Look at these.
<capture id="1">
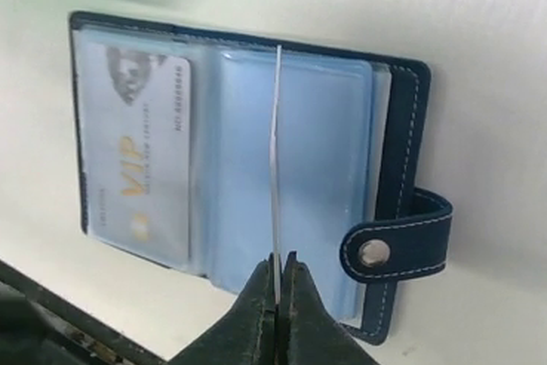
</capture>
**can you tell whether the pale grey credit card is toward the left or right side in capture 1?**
left

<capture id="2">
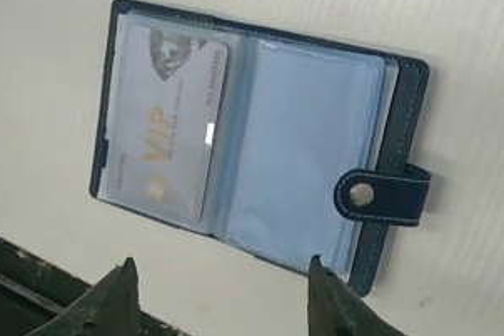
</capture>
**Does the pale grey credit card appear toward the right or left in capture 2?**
left

